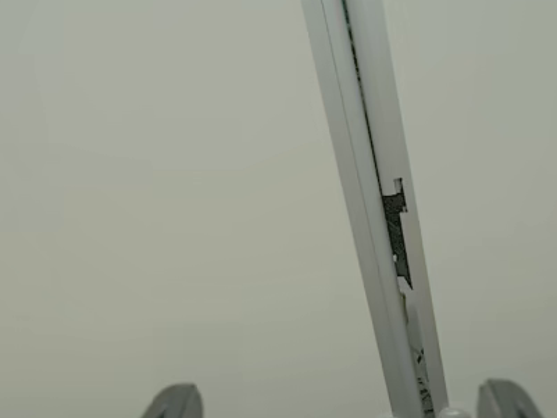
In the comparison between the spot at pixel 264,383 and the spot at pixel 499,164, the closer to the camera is the spot at pixel 499,164.
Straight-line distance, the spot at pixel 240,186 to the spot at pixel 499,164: 26 centimeters.
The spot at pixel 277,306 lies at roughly 74 centimeters from the camera.
